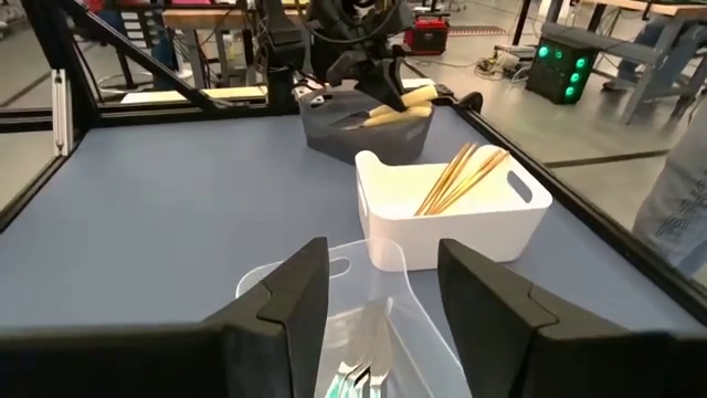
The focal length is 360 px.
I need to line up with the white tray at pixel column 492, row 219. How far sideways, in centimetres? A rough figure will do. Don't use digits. right thirteen centimetres
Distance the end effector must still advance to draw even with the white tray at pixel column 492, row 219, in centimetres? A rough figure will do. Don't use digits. twenty-three centimetres
